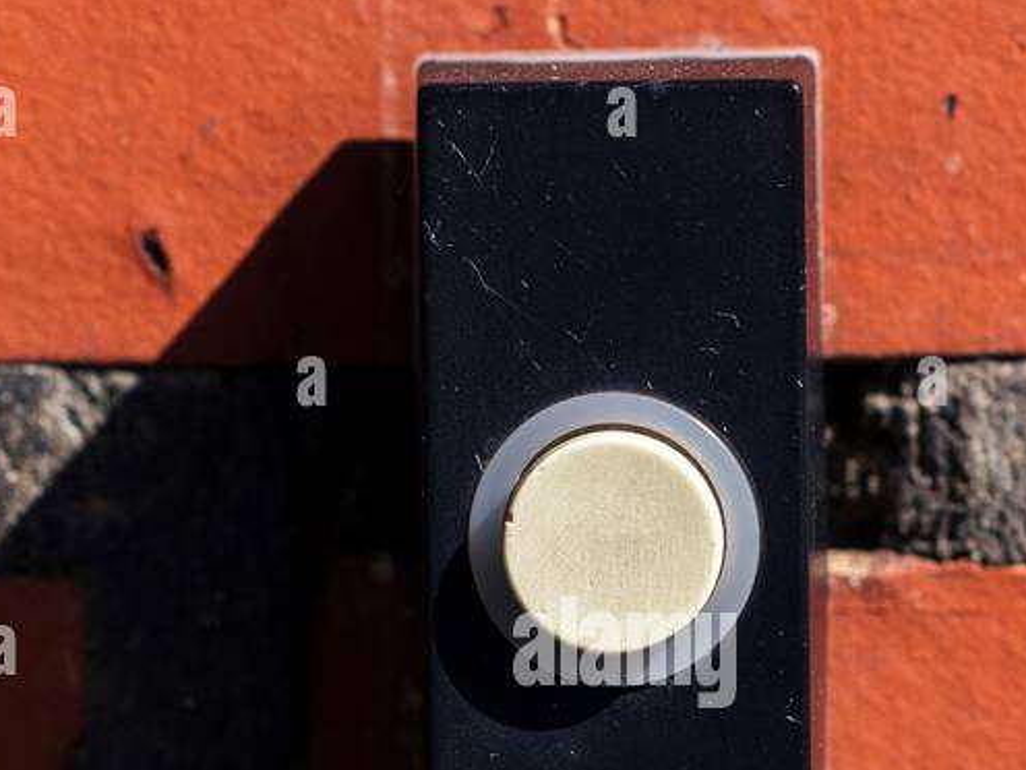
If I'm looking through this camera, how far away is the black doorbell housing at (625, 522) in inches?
Around 9.6 inches
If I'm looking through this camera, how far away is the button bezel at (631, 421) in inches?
Around 9.8 inches
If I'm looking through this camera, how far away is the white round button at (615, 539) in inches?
Around 9.6 inches
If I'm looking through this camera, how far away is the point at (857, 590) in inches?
Around 11.0 inches
